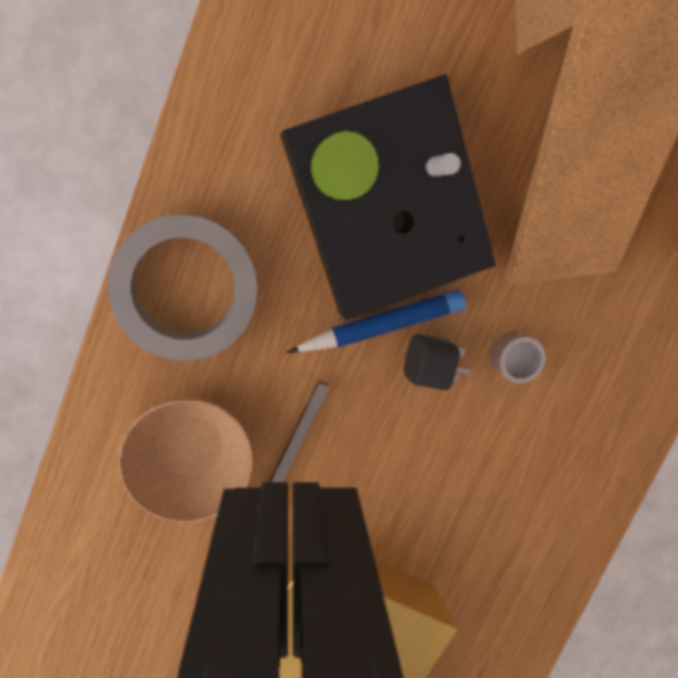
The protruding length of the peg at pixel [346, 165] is 1.5 centimeters.
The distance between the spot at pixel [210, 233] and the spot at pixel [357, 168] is 11.5 centimeters.
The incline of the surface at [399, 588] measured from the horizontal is 90 deg.
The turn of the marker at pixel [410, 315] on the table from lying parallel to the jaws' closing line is 16 deg.
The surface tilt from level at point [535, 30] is 90 deg.
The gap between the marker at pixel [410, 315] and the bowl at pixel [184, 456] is 6.4 centimeters.
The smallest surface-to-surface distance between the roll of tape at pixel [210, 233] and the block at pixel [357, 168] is 5.2 centimeters.
